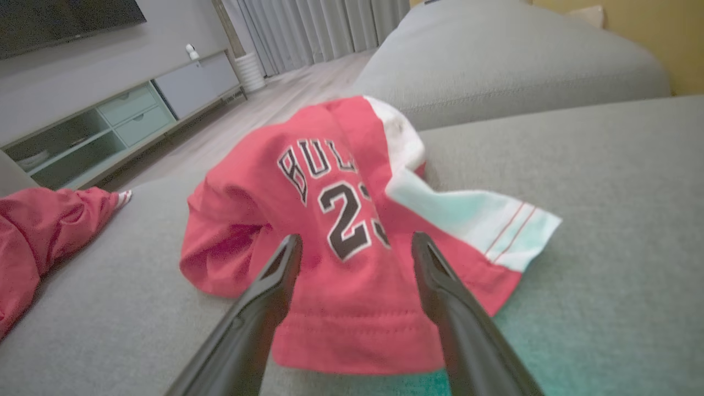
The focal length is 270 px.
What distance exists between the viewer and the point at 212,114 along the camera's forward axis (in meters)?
2.814

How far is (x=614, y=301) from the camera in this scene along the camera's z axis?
10.2cm

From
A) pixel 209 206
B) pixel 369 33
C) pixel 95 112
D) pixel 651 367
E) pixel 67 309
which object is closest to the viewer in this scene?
pixel 651 367

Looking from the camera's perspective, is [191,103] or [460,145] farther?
[191,103]

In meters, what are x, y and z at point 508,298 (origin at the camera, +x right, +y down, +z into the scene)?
(0.066, 0.034, 0.114)

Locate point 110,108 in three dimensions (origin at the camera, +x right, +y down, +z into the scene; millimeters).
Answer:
(-1573, -728, 1697)

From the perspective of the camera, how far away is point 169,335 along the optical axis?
154mm

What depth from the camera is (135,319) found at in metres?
0.173

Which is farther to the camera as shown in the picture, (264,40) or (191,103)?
(264,40)

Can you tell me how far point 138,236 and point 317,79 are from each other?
2799 millimetres

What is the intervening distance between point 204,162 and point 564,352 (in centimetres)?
188.2

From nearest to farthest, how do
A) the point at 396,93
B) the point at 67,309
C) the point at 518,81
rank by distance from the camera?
the point at 67,309 → the point at 518,81 → the point at 396,93

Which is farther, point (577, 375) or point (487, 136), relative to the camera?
point (487, 136)

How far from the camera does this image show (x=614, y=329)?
95 mm

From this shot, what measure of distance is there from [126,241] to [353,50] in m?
3.775

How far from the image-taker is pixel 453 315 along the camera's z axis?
0.071 m

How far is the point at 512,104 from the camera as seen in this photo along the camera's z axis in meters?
0.416

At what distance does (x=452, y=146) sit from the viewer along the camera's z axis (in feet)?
0.761

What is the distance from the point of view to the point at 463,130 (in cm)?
25.9

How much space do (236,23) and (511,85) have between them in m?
3.876

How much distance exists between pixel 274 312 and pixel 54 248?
1.117ft

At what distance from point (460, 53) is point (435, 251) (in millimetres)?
566

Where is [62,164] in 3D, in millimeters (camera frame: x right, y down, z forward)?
(-1741, -332, 1546)
